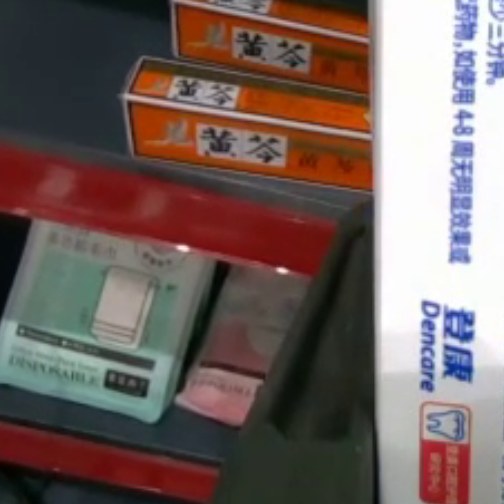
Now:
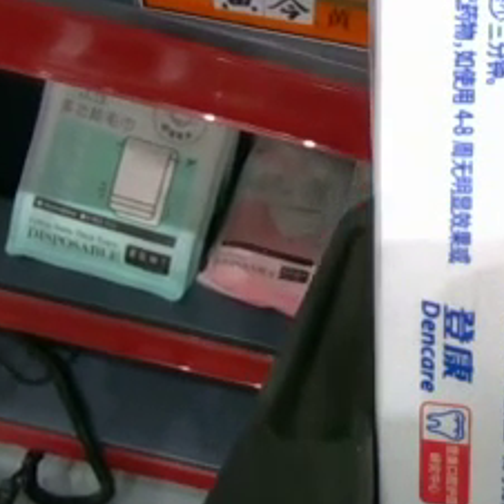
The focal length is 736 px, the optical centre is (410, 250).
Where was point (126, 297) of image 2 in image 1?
[102, 421]
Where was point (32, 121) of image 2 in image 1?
[17, 258]
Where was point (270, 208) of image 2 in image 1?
[247, 329]
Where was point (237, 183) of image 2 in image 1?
[214, 306]
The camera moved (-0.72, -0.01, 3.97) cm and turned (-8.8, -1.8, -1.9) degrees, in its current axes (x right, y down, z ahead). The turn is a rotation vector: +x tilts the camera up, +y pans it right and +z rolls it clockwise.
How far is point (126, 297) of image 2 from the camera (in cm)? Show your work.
Same point in image 1: (102, 421)
Lens distortion: small
Without the rotation = (102, 421) rotated by (8.8, 1.8, 1.9) degrees = (132, 294)
Shift in x = 132 - 126 = 6 px, too small to triangulate
Estimated depth: about 73.2 cm
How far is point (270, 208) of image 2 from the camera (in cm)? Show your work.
Same point in image 1: (247, 329)
Lens distortion: small
Without the rotation = (247, 329) rotated by (8.8, 1.8, 1.9) degrees = (271, 210)
Shift in y = 210 - 208 = 2 px, too small to triangulate
Estimated depth: about 76.8 cm
